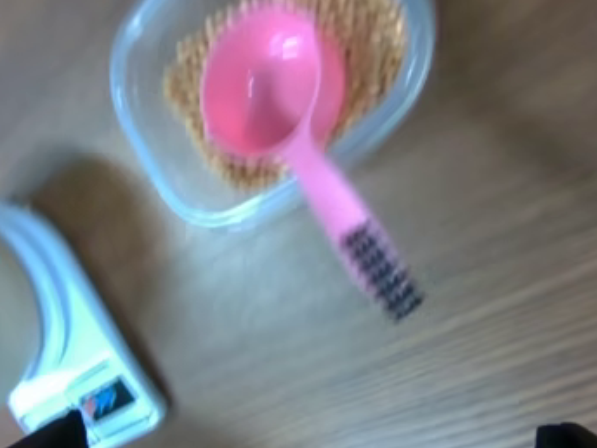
Question: How far away from the viewer does the point at (x=235, y=35) sit?
Answer: 11.0 in

Question: Tell me the distance from the viewpoint to the point at (x=450, y=292).
Answer: 12.1 in

Question: What depth would a depth sensor at the camera report for the point at (x=268, y=247)?
Answer: 14.1 in

Question: Please tell me the depth of the point at (x=103, y=84) as seen from the camera.
Answer: 15.6 in

Question: How far does the camera sit from the point at (x=4, y=367)?
Answer: 14.7 in

Question: Along the viewing direction, how far away is the point at (x=252, y=195)?
Answer: 10.6 in

Question: Estimate the camera's range to the point at (x=242, y=4).
Answer: 11.1 in

